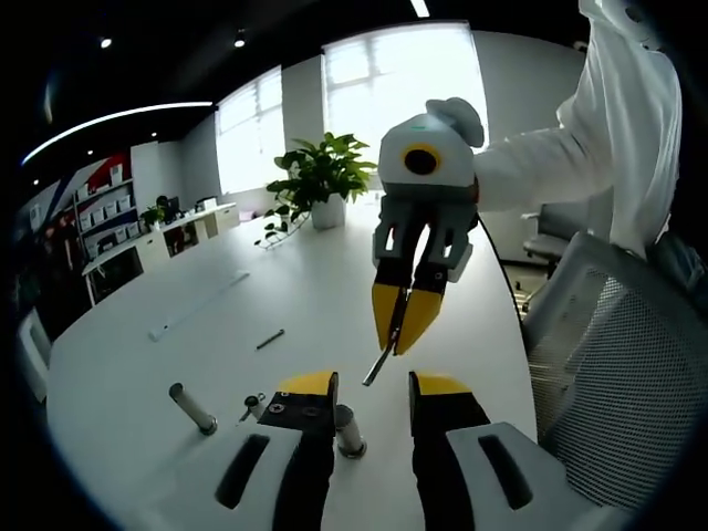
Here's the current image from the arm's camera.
**Question:** whats closer to the camera the short upright metal pin seen at (349, 433) or the surface at (534, 230)
Return JSON.
**Answer:** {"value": "short upright metal pin seen at (349, 433)"}

**Question:** How far is the surface at (271, 177) from the surface at (289, 345) in centimeters? Round it. Return JSON.
**Answer:** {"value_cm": 332}

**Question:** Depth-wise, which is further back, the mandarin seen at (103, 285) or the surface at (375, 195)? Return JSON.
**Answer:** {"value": null}

**Question:** how far away is the surface at (237, 138) from the camera in this shot
Measure in centimeters. Round it. Return JSON.
**Answer:** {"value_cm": 294}

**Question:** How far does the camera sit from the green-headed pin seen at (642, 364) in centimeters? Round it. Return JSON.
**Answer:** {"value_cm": null}

